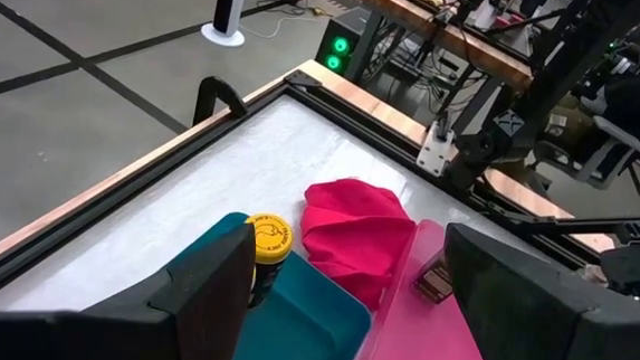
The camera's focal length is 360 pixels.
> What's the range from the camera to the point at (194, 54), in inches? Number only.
90.2
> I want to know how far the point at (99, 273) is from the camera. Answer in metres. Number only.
0.364
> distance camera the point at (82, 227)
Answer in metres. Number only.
0.381
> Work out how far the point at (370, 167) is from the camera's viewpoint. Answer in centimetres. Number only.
64.0
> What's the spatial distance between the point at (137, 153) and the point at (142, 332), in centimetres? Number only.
172.6
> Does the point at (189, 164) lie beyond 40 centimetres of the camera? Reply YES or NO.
YES.
